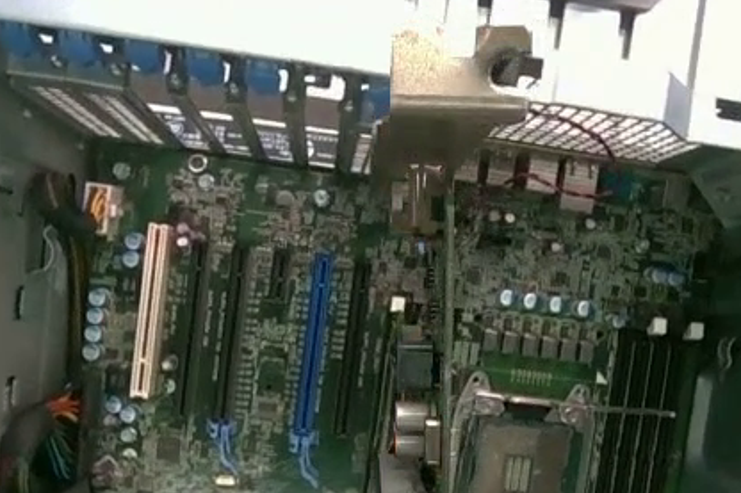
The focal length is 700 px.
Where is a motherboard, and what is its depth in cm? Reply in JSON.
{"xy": [259, 296], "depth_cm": 35.7}
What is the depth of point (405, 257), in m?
0.362
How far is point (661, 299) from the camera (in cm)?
37.3
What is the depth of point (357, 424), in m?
0.363
